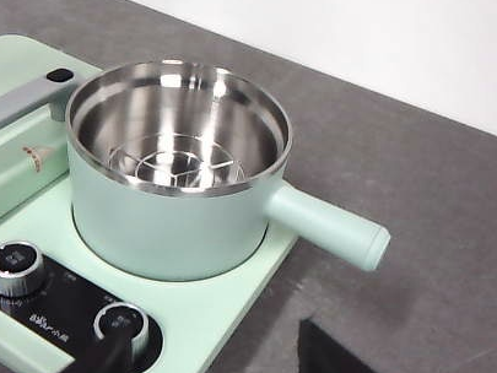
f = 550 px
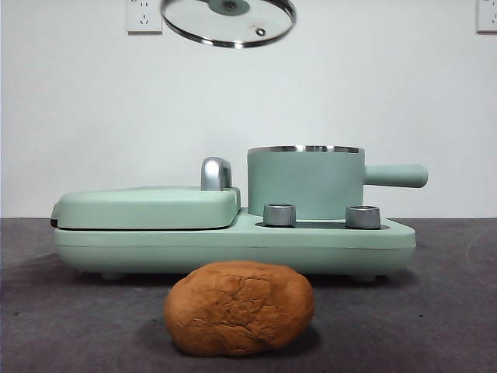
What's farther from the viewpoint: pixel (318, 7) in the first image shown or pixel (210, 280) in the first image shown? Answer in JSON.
{"value": "pixel (318, 7) in the first image shown"}
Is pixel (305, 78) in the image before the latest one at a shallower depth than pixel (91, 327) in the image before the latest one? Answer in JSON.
{"value": false}
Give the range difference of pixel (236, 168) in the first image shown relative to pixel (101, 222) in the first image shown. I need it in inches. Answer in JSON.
{"value_in": 2.5}
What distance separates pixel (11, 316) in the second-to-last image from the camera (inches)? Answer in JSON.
{"value_in": 13.2}
